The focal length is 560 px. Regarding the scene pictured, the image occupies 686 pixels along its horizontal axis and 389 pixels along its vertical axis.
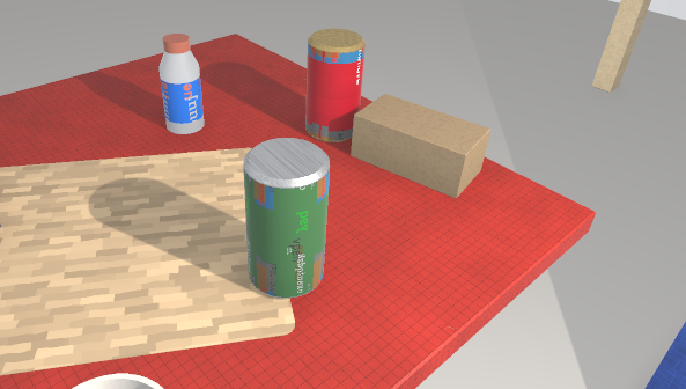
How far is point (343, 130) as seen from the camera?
26.16 inches

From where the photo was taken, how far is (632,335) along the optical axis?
1.696m

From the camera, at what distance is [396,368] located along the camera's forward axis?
16.66 inches

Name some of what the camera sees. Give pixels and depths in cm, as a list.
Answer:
- bottle [181,86]: 63.2 cm
- can [333,83]: 62.5 cm
- box [419,144]: 59.1 cm

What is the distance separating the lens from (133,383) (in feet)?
0.916

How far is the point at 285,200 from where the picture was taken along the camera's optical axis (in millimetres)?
404

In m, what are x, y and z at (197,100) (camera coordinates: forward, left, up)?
(0.656, 0.175, 0.114)

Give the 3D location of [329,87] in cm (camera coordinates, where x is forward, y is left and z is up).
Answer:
(62.8, 1.6, 12.2)

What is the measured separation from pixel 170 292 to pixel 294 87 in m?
0.409

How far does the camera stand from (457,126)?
2.005 ft

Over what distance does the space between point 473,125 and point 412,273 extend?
0.659ft

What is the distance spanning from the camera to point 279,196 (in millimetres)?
401

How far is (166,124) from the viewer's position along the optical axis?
2.252ft
